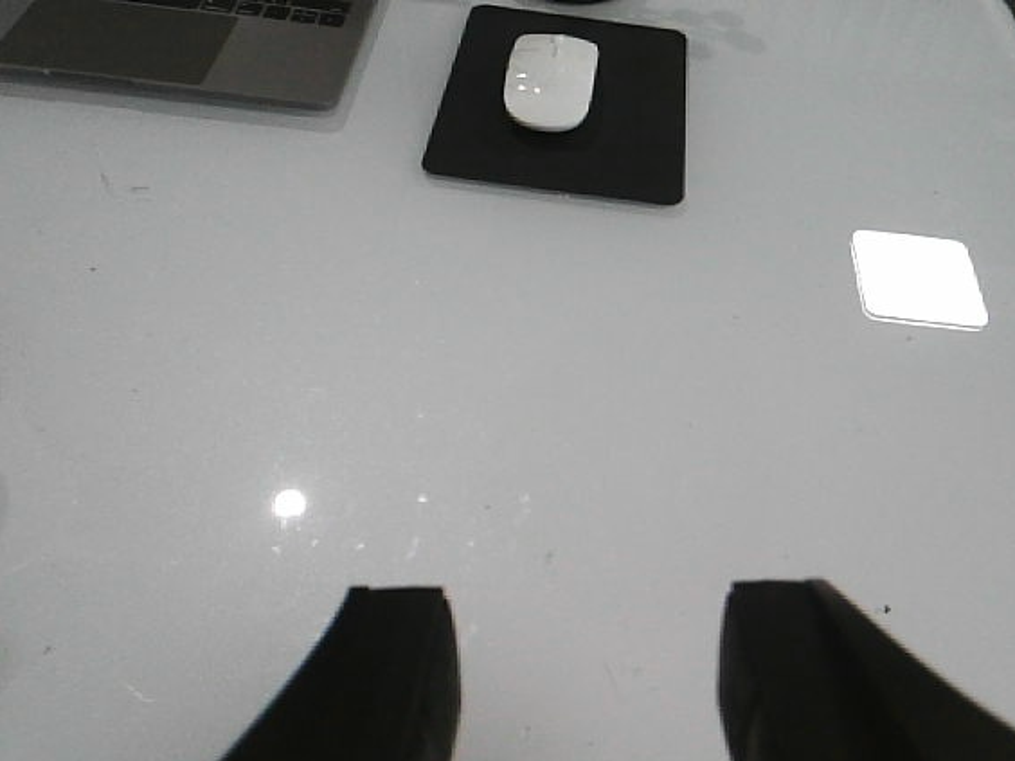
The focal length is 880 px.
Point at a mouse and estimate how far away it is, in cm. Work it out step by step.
Pixel: (551, 67)
Edges: (507, 75), (592, 89)
Size in pixels = √((592 - 507)² + (89 - 75)²) = 86 px
True size ≈ 5.6 cm
Depth = focal length · true size / size in pixels = 880 · 5.6 / 86 = 57.3 cm
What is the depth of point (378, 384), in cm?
44.1
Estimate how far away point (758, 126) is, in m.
0.607
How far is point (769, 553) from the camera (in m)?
0.402
